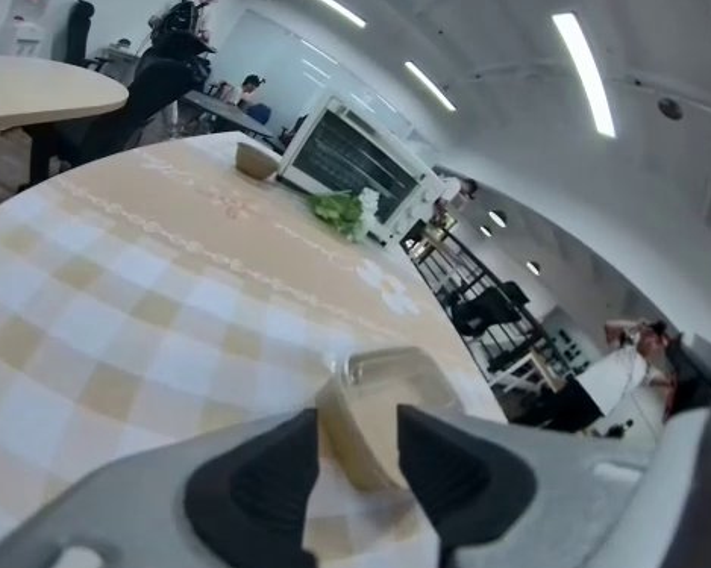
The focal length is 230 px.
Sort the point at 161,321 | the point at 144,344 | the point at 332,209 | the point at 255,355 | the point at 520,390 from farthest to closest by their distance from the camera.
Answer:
the point at 520,390
the point at 332,209
the point at 255,355
the point at 161,321
the point at 144,344

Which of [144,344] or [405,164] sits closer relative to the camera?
[144,344]

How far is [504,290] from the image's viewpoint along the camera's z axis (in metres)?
2.211

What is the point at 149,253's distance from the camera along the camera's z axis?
17.4cm

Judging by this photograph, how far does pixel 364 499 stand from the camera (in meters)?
0.143

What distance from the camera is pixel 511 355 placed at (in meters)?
2.878

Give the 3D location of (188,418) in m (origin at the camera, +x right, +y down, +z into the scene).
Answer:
(-0.105, 0.084, 0.111)

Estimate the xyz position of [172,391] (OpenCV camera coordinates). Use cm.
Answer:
(-11.9, 6.9, 11.5)

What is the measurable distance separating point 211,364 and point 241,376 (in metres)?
0.025

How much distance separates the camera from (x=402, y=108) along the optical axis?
15.201 feet

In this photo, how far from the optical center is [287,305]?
26.1cm

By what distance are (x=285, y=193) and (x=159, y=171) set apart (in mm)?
331

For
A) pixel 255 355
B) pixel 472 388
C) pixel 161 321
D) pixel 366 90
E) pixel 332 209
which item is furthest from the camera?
pixel 366 90

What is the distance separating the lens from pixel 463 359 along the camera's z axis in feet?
1.685

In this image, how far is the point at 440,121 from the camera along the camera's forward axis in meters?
4.902

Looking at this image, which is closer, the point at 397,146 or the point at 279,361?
the point at 279,361

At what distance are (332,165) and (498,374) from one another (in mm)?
3636

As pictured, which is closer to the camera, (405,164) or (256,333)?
(256,333)

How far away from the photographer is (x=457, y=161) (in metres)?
5.298

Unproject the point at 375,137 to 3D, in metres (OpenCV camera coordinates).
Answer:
(0.055, -0.404, 0.570)

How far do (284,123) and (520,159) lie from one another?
509.3 centimetres

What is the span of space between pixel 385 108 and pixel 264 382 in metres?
6.153

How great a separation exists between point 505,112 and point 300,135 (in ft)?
19.405
